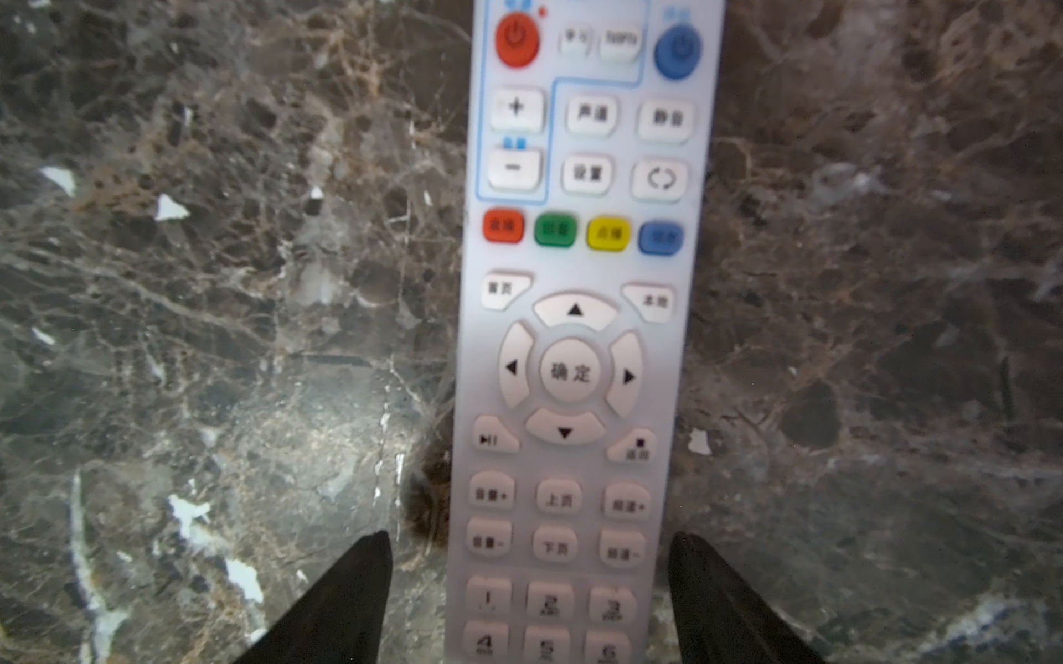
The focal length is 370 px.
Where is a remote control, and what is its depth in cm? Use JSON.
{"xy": [574, 344], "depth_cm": 7.6}
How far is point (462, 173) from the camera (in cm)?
9.2
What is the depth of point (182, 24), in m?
0.088
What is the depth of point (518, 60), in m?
0.072
